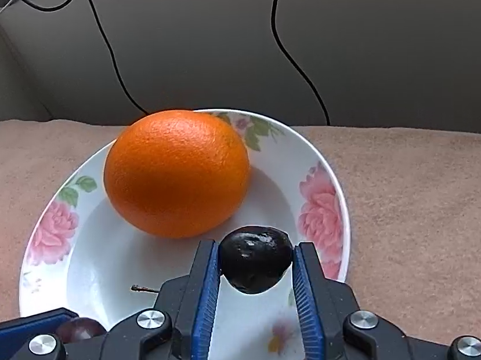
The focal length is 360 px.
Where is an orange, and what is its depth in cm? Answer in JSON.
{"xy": [177, 173], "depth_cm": 15.3}
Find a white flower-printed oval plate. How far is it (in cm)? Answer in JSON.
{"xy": [83, 257], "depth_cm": 18.8}
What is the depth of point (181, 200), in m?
0.155
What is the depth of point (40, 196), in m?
0.254
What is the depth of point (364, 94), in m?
0.350
